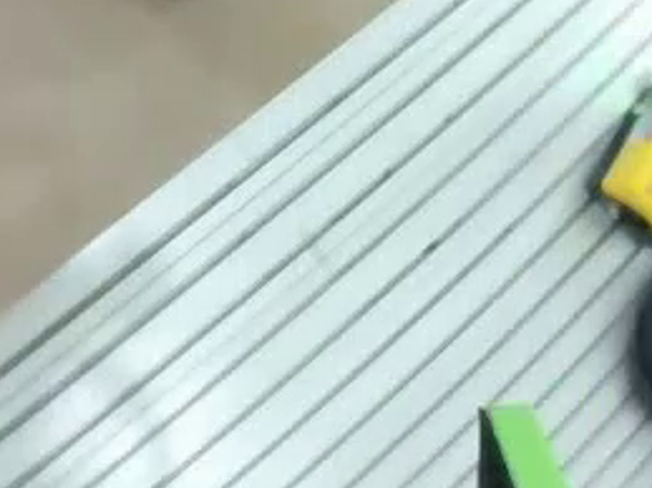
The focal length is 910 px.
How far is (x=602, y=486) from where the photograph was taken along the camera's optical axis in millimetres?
702

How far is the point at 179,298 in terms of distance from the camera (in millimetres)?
555

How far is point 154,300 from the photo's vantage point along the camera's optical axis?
0.548 metres

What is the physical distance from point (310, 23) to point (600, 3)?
334mm

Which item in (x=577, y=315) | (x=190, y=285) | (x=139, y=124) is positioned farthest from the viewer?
(x=577, y=315)

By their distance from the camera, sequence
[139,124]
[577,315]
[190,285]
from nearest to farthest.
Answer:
[139,124], [190,285], [577,315]

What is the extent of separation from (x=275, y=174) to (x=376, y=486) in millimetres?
227

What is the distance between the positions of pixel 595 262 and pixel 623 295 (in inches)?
1.60

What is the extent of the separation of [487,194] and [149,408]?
273 millimetres

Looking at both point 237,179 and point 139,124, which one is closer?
point 139,124

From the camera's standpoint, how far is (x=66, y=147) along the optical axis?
38.6 cm

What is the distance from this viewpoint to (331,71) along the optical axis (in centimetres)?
58.4

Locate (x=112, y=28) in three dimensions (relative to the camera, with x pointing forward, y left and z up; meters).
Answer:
(0.390, 0.094, 0.096)

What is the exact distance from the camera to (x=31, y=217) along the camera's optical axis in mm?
383

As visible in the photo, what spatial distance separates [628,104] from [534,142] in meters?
0.097

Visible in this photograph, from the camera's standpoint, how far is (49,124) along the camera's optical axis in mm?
382

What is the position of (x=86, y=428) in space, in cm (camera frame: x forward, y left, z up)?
(53.7, 14.4, -11.4)

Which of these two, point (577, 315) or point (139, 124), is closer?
point (139, 124)

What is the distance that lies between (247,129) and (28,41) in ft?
0.673

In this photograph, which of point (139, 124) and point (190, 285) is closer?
point (139, 124)

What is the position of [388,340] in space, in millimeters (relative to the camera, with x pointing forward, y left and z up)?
(614, -43, -65)

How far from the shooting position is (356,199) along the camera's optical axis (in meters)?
0.597

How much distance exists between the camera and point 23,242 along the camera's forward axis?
382 mm
